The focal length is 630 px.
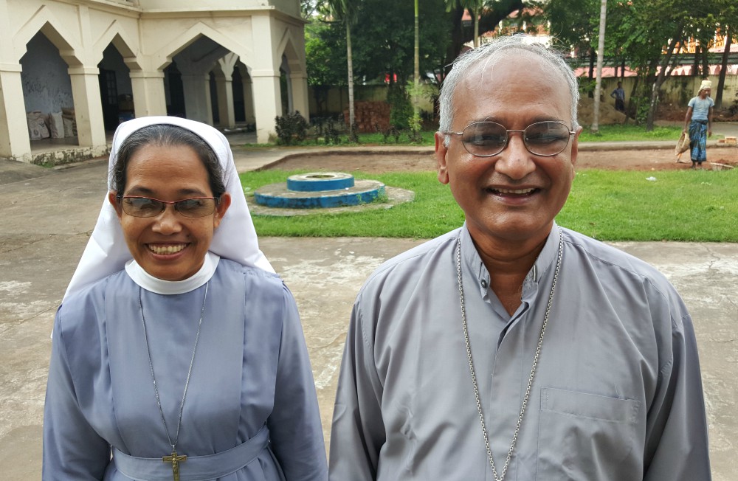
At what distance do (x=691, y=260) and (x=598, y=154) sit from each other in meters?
9.85

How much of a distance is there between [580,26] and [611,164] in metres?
14.5

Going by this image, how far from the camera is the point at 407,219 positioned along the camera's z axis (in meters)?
8.20

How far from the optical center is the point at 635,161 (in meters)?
13.9

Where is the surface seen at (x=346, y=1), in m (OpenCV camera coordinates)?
(-0.72, -7.69, 20.36)

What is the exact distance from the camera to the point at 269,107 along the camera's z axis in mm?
19891

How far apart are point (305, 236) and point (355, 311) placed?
6061mm

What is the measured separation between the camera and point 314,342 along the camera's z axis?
4.46 metres

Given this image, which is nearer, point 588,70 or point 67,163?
point 67,163

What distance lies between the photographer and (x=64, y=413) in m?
1.77

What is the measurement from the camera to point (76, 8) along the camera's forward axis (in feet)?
53.6

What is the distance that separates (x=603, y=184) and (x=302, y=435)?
955cm

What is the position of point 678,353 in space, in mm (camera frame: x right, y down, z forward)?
(680, 249, 1392)

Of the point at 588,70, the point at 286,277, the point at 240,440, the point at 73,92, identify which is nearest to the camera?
the point at 240,440

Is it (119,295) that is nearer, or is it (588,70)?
(119,295)

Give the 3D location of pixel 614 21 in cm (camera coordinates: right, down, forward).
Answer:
(841, -750, 2173)

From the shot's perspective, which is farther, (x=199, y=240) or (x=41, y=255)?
(x=41, y=255)

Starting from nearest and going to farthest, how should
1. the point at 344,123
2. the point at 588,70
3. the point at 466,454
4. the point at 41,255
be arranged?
the point at 466,454, the point at 41,255, the point at 344,123, the point at 588,70

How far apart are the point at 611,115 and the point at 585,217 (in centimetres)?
1832

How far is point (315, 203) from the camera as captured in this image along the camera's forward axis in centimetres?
938

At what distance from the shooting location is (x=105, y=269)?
1.93m

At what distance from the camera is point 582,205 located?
8.73 meters

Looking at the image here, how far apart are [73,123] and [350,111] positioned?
8.99 metres
